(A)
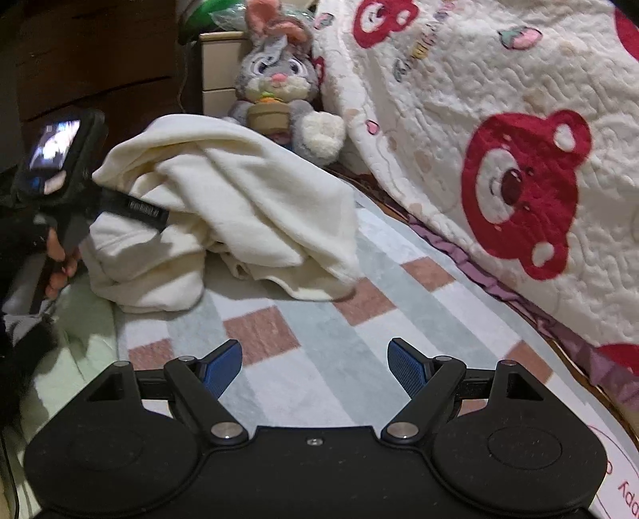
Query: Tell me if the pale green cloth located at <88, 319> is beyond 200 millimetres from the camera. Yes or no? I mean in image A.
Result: yes
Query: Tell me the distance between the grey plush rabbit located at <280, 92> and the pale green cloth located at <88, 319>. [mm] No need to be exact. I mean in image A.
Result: 575 millimetres
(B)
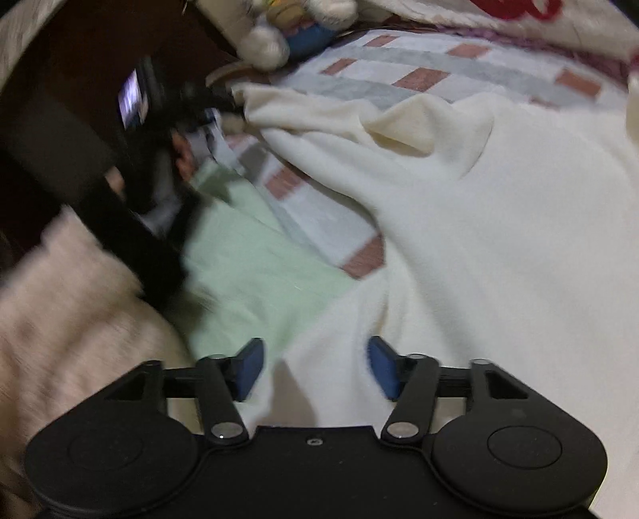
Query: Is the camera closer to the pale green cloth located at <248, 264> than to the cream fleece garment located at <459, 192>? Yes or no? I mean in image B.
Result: no
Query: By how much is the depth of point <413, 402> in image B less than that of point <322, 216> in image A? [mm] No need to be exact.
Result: 285 millimetres
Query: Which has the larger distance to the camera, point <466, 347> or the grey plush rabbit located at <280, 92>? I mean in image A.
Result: the grey plush rabbit located at <280, 92>
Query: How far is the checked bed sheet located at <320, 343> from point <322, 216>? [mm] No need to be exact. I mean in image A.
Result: 148 millimetres
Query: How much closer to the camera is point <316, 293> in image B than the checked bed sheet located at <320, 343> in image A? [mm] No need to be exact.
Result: 90 millimetres
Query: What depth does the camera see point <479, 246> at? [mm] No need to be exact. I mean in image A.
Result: 433 millimetres
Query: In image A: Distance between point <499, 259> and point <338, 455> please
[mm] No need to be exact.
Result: 452 millimetres
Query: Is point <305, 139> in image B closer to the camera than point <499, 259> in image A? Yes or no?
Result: yes
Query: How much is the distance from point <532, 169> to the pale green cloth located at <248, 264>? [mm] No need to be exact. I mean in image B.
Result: 271 millimetres
